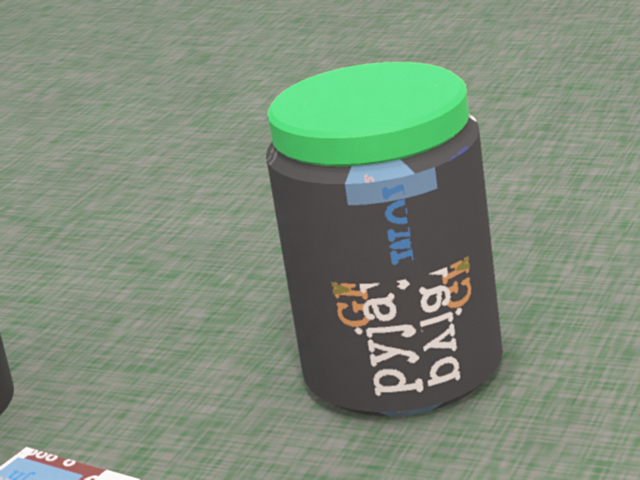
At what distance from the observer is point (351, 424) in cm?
66.5

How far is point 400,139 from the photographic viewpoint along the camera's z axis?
2.008 feet

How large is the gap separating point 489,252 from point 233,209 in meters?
0.260

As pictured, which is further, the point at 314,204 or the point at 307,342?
the point at 307,342

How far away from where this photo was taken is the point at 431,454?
0.636 m

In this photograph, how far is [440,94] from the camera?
0.634 m

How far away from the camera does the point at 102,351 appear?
0.757m

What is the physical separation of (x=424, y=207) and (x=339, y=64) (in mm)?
487

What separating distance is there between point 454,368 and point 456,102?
112 millimetres

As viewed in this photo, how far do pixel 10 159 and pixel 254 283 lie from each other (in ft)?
0.928

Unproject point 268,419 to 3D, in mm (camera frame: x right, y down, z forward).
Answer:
(-22, 77, 679)

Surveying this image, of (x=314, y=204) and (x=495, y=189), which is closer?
(x=314, y=204)

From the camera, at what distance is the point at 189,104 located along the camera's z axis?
1065mm

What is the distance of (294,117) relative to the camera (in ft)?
2.080

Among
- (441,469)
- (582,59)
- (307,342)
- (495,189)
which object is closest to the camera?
(441,469)

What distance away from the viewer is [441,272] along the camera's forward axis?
63.7 centimetres

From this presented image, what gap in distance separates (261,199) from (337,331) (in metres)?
0.259

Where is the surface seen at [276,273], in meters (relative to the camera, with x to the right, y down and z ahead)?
(-0.022, 0.017, 0.808)

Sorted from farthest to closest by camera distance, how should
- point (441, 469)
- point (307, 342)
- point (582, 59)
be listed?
1. point (582, 59)
2. point (307, 342)
3. point (441, 469)

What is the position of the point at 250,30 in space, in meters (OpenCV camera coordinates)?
(-0.053, -0.160, 1.199)

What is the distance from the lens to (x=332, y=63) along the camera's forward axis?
110.1cm

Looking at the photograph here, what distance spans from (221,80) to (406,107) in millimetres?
490

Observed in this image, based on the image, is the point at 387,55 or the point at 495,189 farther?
the point at 387,55
